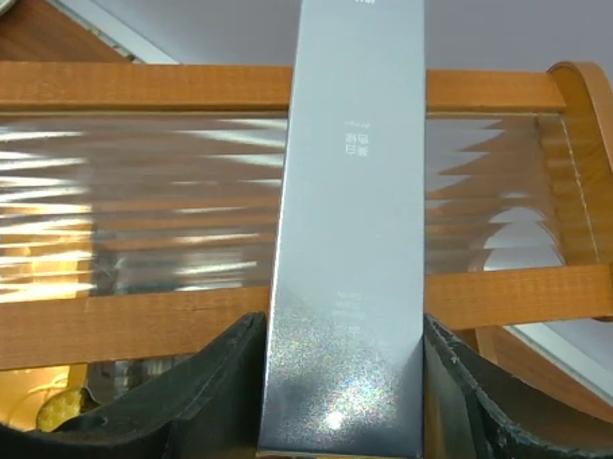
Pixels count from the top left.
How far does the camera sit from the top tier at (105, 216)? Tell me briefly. Its depth is about 17.9 cm.
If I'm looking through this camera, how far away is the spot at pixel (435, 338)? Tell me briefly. I'd say 11.7 cm.
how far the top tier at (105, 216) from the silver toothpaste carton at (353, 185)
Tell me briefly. 8.6 cm
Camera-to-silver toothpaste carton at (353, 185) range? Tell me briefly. Its depth is about 14.3 cm.
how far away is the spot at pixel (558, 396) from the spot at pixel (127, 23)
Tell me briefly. Best guess: 55.4 cm.
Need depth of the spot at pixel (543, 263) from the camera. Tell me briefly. Roughly 19.5 cm from the viewpoint.
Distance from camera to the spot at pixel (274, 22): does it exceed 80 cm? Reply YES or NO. NO.
